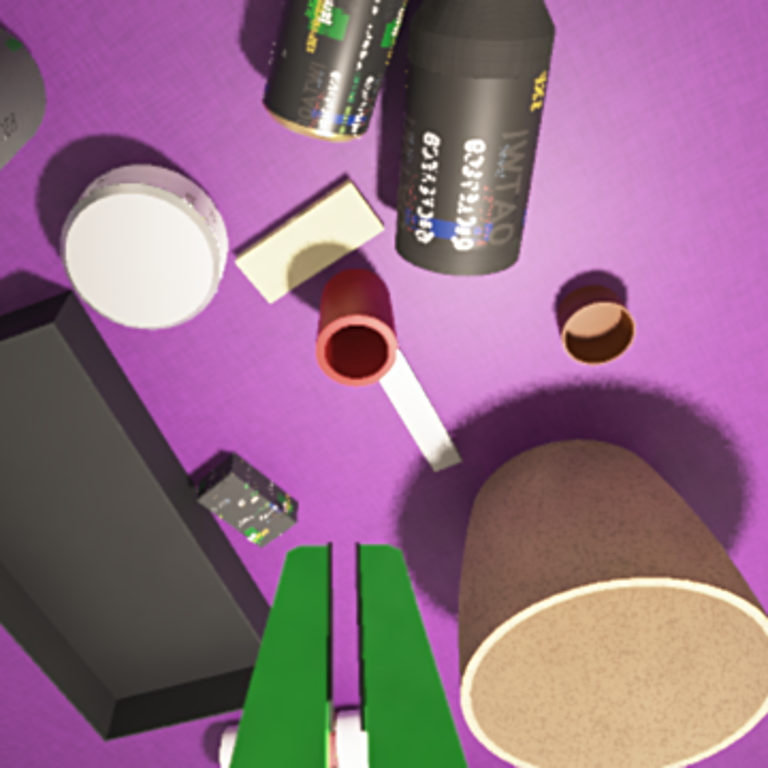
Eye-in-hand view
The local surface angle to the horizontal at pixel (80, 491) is 0 degrees.
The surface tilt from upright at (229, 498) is 90 degrees.
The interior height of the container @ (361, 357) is 52mm.
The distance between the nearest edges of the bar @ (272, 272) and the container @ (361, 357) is 10mm.
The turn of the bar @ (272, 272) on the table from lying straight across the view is 34 degrees.
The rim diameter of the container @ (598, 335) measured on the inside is 39mm.
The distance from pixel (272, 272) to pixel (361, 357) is 70mm.
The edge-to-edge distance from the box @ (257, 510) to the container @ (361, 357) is 117mm.
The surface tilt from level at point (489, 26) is 32 degrees.
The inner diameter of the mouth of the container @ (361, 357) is 35mm.
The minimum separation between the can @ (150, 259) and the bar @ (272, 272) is 6mm.
